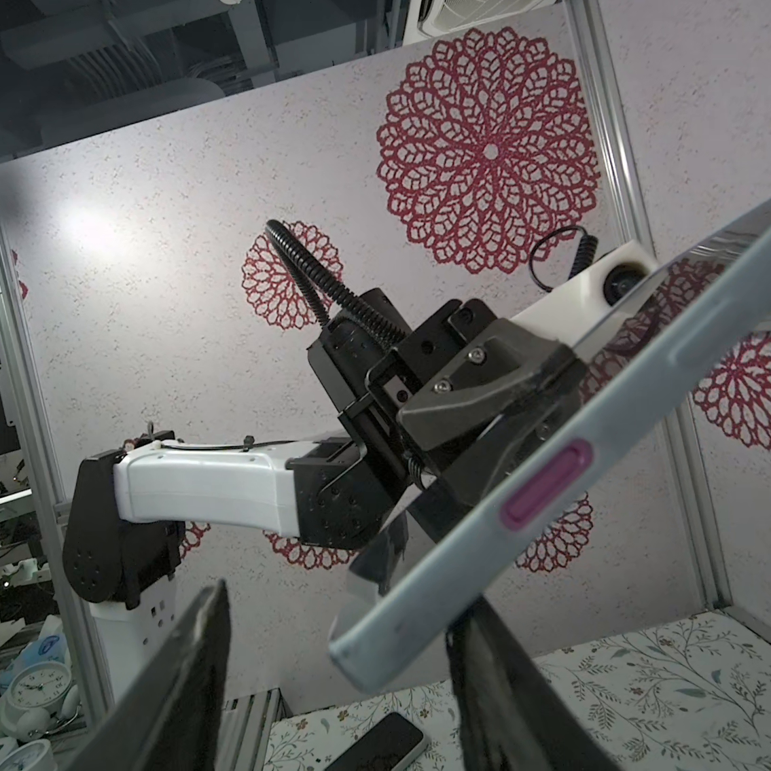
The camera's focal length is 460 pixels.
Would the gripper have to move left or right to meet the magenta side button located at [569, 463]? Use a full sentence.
The lateral correction needed for the magenta side button located at [569, 463] is to the right.

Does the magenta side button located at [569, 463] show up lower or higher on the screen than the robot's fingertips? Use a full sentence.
In the photo, the magenta side button located at [569, 463] appears higher than the robot's fingertips.

